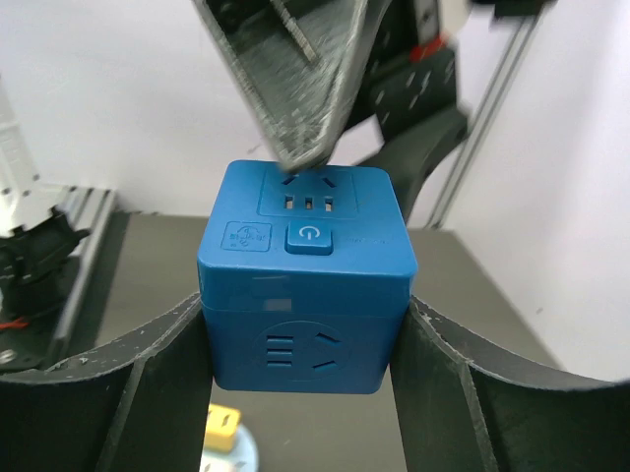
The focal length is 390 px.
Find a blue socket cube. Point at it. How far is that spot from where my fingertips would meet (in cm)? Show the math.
Where the fingertips would meet: pixel (305, 291), depth ≈ 14.9 cm
Blue socket cube: pixel (307, 265), depth ≈ 10.0 cm
Forward = object depth - fingertip depth = 10.0 - 14.9 = -4.9 cm
Right of the fingertips ≈ 0.2 cm
Down from the fingertips ≈ -1.4 cm
Distance = √(forward² + right² + down²) = √((-4.9)² + 0.2² + (-1.4)²) = 5.1 cm
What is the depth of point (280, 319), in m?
0.109
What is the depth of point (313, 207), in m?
0.118
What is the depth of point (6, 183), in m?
0.384
